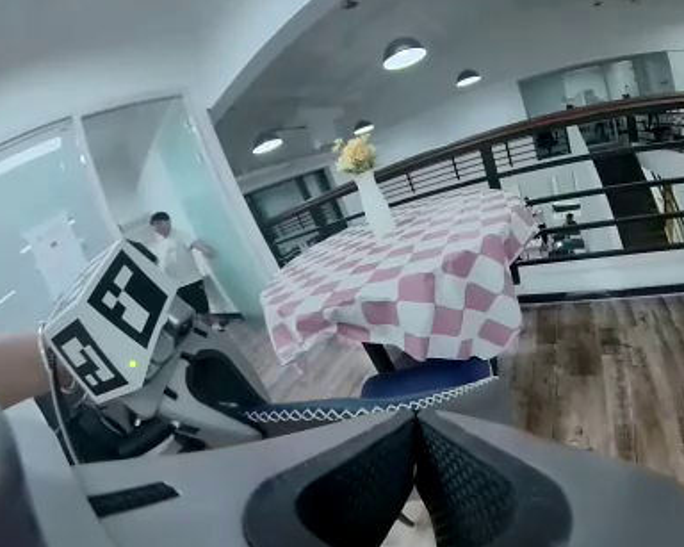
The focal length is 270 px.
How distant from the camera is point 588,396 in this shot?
66.7 cm

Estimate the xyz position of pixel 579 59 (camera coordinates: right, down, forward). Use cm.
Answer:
(412.7, -420.2, 295.0)

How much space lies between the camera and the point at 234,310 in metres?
3.59

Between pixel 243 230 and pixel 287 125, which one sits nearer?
pixel 243 230

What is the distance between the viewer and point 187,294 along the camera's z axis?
3.20 metres

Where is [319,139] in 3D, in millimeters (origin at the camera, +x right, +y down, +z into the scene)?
(-543, -2684, 5267)

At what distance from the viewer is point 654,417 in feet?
1.42

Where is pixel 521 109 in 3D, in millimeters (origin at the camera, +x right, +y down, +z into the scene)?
(3463, -3481, 4192)

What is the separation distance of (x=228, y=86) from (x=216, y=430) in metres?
2.54

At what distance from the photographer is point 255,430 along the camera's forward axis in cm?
23.1

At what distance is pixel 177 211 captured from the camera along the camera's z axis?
3050 millimetres

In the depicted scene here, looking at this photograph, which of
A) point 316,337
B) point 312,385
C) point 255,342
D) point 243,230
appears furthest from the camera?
point 255,342

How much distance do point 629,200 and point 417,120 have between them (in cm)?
466.8

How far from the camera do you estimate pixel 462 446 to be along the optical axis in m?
0.07

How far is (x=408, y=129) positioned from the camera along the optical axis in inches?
224.60

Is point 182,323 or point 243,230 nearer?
point 182,323

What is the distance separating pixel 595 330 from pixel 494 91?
5653 millimetres

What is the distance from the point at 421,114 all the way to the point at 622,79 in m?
4.42

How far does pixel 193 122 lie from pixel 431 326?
2.56 metres

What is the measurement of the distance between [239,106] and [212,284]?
2.95 m

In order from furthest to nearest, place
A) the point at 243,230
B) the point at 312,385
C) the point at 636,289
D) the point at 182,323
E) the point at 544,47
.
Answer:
the point at 544,47 > the point at 243,230 > the point at 312,385 > the point at 636,289 > the point at 182,323

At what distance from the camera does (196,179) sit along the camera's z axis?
241.5 centimetres

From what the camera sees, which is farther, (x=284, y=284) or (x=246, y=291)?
(x=246, y=291)
